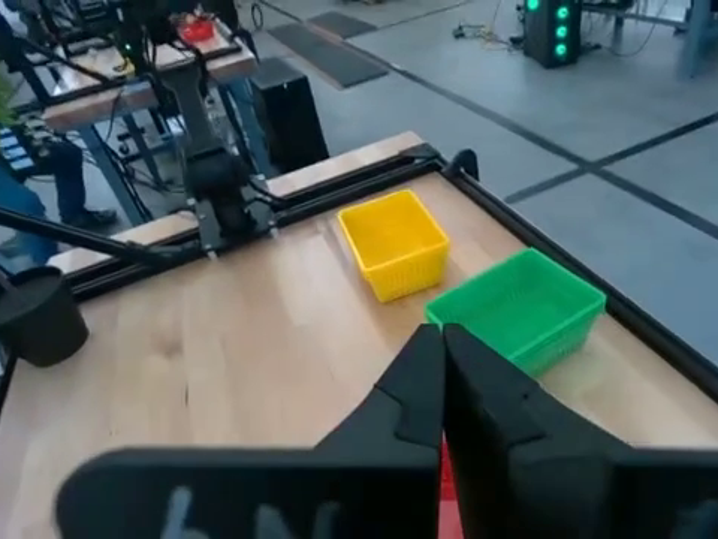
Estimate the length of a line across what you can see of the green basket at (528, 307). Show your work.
Physical size ≈ 13.2 cm
Opposite edges: (470, 279), (584, 340)
Apparent size = √((584 − 470)² + (340 − 279)²) = 129 px
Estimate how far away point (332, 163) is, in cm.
98.1
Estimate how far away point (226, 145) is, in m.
0.77
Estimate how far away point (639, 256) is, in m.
1.90
